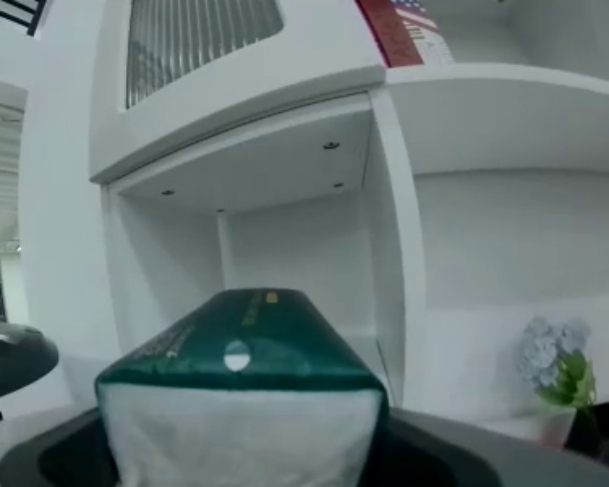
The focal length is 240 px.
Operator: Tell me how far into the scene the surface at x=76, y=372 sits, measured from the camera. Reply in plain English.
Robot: Roughly 564 millimeters.
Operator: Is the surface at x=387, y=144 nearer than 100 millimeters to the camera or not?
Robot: No.
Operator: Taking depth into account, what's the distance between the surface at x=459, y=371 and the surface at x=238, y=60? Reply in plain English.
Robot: About 514 millimeters apart.
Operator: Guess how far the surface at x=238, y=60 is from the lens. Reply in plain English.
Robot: Depth: 181 millimeters.
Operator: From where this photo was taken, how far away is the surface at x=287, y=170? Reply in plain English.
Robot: I'd estimate 279 millimeters.
